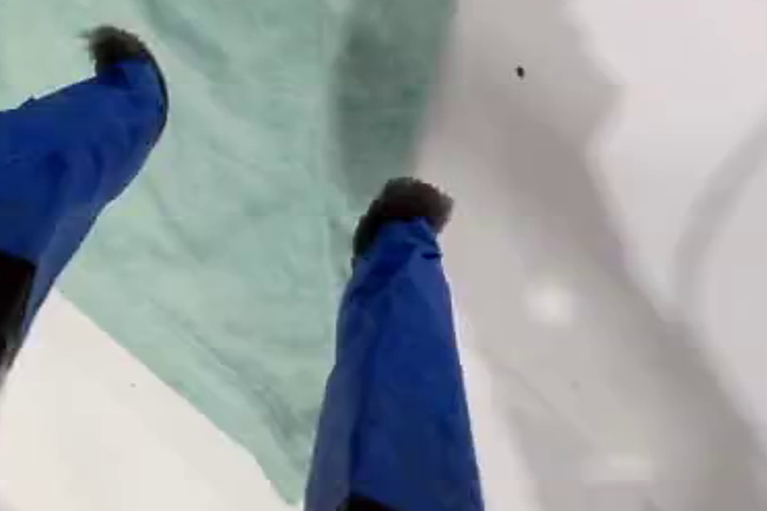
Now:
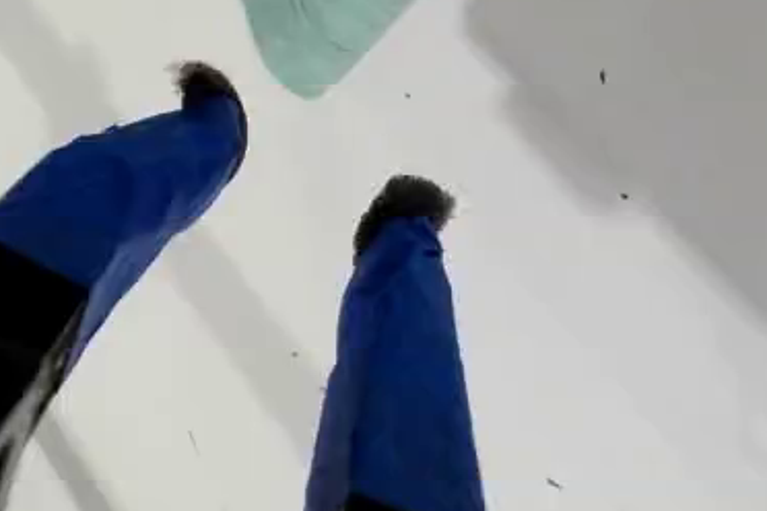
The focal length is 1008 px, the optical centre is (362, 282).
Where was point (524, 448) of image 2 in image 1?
out of view
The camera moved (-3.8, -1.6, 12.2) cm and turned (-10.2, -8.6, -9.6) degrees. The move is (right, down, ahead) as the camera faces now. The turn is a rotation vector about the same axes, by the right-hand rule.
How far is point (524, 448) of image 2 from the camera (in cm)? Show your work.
In image 1: out of view, so can't triangulate
Depth ≈ 24.4 cm
